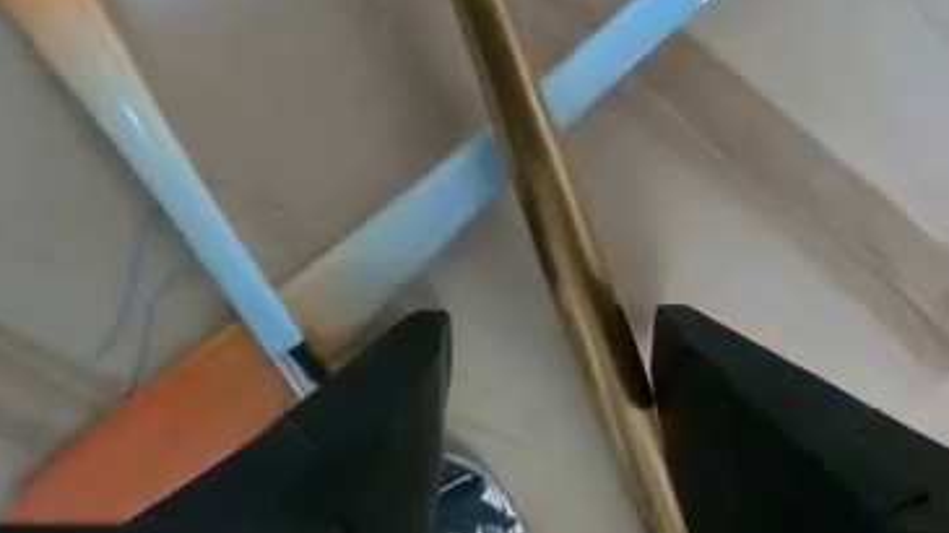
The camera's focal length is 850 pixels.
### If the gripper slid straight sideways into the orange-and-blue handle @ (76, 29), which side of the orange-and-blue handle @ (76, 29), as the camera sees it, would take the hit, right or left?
Right

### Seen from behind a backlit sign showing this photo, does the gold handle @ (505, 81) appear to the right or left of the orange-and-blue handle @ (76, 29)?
Left

